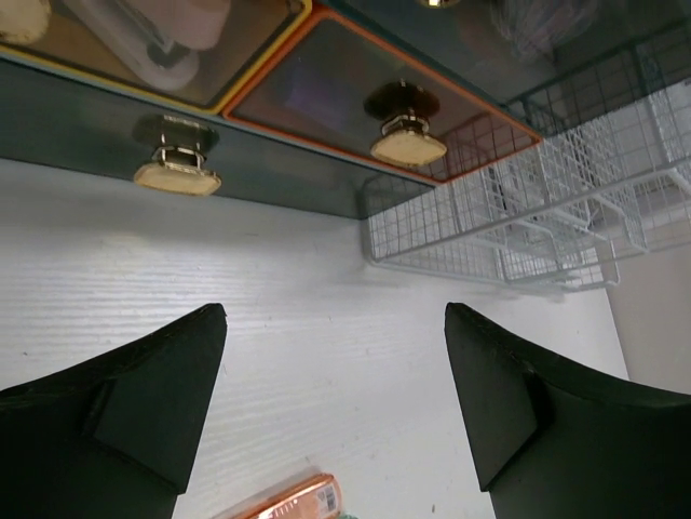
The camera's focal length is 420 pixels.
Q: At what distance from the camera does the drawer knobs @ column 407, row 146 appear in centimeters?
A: 20.3 centimetres or so.
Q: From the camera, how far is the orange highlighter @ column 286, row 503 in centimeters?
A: 23.5 centimetres.
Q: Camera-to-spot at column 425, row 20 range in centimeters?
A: Roughly 14.1 centimetres from the viewpoint.
